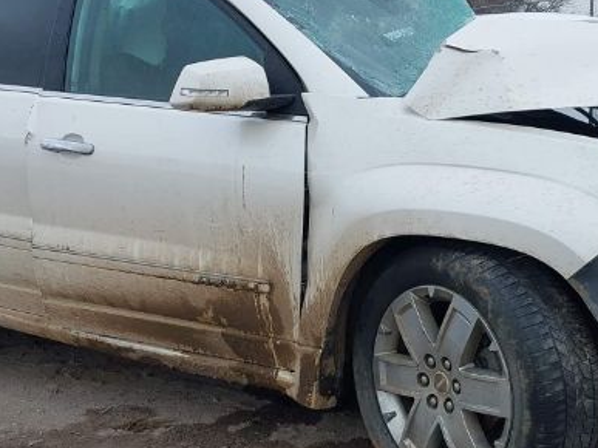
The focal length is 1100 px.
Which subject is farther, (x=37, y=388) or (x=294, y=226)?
(x=37, y=388)

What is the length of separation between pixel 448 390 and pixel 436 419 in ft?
0.40

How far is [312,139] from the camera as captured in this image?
3634 mm

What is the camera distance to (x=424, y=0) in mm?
4503

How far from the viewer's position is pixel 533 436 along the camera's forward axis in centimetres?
317

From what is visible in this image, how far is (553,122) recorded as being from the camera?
3.64 metres

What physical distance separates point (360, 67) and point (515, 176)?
81 centimetres

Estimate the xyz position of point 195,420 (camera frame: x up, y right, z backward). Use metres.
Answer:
(-0.80, -0.42, -4.48)

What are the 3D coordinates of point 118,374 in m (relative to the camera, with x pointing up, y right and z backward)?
(-0.70, -0.84, -5.14)

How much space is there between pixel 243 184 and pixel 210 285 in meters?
0.39

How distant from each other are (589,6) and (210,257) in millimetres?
31933

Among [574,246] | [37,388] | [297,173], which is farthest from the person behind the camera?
[37,388]

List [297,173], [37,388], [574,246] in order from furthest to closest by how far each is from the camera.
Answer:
[37,388] > [297,173] > [574,246]

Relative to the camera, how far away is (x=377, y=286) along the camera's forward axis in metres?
3.57

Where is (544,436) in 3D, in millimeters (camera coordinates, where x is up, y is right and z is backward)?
(-618, 715, -3161)

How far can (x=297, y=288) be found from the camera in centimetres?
368

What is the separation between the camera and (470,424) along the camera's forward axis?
134 inches

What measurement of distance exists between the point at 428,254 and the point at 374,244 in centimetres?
18

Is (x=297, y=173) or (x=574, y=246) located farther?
(x=297, y=173)

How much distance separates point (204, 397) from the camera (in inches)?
187

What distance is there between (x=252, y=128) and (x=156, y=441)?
4.40 feet

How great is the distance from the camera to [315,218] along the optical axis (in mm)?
3600

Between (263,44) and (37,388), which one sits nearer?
(263,44)
